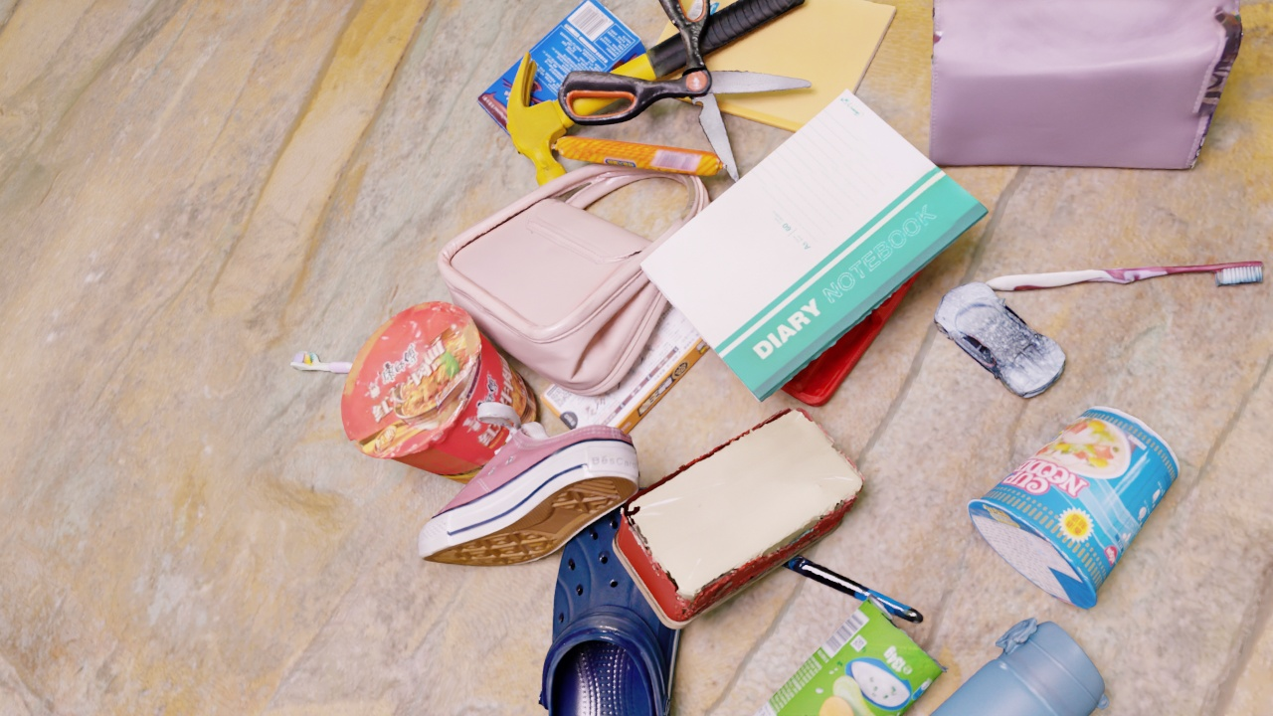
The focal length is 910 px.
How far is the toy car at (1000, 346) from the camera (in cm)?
69.1
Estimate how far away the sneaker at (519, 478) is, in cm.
70.6
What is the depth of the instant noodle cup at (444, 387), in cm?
76.2
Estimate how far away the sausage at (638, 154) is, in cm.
80.2
